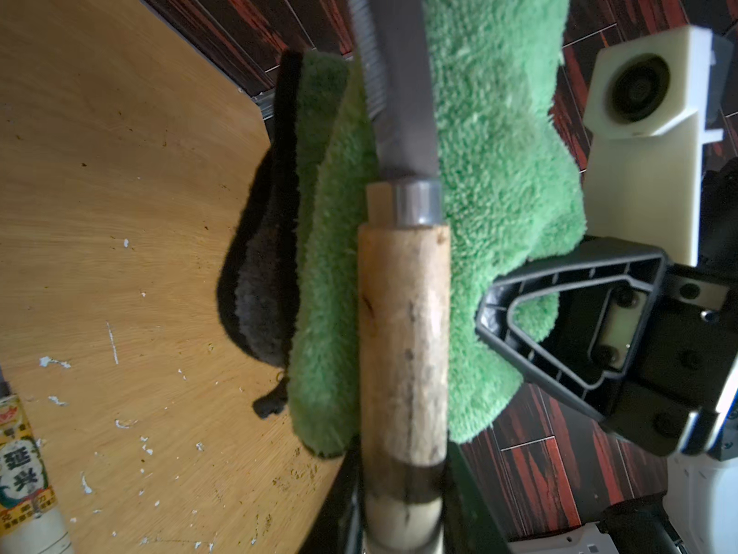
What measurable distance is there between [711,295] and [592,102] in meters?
0.087

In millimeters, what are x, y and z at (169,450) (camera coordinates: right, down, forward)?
(-165, 136, 274)

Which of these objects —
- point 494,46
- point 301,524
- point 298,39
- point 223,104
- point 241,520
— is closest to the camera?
point 494,46

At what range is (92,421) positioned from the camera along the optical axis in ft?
0.765

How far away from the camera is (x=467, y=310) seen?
0.081 m

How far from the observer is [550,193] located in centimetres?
8.2

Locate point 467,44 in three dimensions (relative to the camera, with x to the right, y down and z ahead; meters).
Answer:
(0.022, -0.047, 0.066)

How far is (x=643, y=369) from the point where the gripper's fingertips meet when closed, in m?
0.105

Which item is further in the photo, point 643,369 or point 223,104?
point 223,104

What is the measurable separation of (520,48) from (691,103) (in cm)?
8.7

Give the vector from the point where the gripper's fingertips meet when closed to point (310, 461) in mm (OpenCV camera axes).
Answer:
(-90, 194, 353)

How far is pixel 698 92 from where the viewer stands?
4.02 inches

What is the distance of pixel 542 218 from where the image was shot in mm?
83

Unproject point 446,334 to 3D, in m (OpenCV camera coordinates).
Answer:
(0.018, 0.012, 0.069)

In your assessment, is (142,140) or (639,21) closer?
(142,140)

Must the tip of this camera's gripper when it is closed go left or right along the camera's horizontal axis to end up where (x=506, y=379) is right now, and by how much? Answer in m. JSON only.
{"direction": "right", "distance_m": 0.036}

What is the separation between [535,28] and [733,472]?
333 mm

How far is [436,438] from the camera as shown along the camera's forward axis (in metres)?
0.071

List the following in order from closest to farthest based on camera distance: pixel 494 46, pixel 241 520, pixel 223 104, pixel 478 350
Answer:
pixel 494 46
pixel 478 350
pixel 241 520
pixel 223 104

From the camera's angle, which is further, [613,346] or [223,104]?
[223,104]

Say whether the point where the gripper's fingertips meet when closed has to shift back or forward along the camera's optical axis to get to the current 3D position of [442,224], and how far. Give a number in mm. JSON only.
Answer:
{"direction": "back", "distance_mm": 27}

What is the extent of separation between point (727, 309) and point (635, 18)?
29.10 inches

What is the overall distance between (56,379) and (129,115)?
0.832 feet

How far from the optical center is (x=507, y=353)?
94 mm

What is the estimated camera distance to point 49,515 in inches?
7.15

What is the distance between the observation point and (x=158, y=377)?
28.6cm

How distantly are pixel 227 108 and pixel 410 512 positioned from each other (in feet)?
1.975
